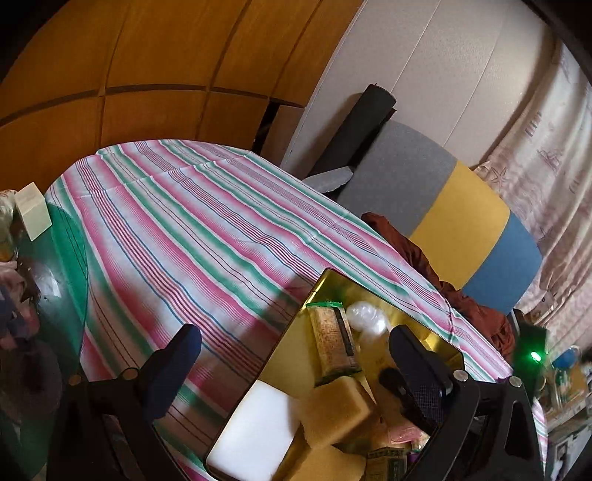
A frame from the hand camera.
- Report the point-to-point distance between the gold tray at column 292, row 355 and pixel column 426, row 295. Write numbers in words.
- thirty-four centimetres
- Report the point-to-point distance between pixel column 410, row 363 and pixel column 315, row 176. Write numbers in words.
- seventy-three centimetres
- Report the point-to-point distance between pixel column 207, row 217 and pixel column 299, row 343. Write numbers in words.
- twenty-five centimetres
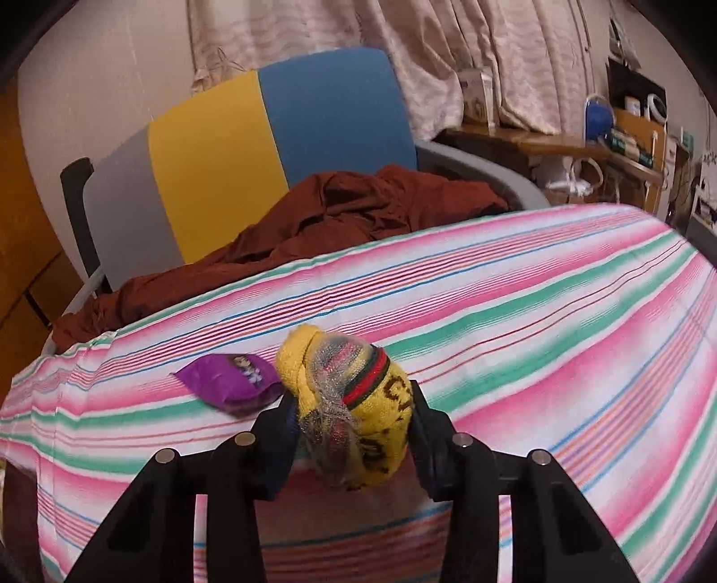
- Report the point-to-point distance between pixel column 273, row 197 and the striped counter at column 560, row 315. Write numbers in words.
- seventy-one centimetres
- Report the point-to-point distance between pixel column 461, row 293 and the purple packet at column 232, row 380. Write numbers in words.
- sixteen centimetres
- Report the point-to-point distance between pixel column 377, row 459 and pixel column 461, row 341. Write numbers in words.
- ten centimetres
